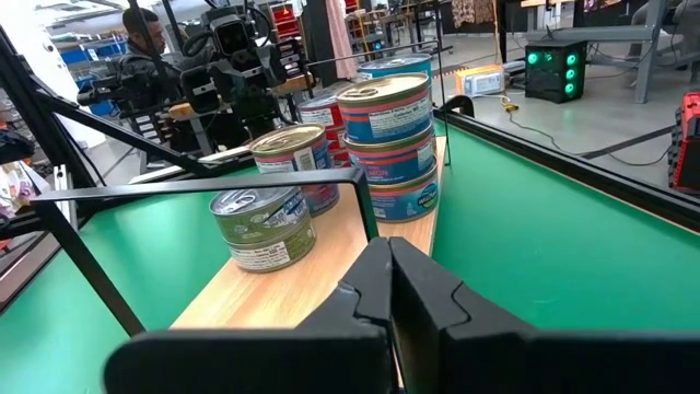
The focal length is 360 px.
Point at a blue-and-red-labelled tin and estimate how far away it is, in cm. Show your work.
Pixel: (385, 103)
Edges: (342, 117), (429, 101)
Apparent size = √((429 − 342)² + (117 − 101)²) = 88 px
Real size ≈ 8.1 cm
Depth = focal length × real size / apparent size = 360 × 8.1 / 88 = 33.1 cm
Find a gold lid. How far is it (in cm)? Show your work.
Pixel: (295, 137)
Edges: (249, 149), (324, 130)
Apparent size = √((324 − 249)² + (149 − 130)²) = 77 px
Real size ≈ 8.5 cm
Depth = focal length × real size / apparent size = 360 × 8.5 / 77 = 39.7 cm
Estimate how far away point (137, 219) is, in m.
0.638
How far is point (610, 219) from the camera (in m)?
0.356
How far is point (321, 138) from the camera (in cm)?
39.4
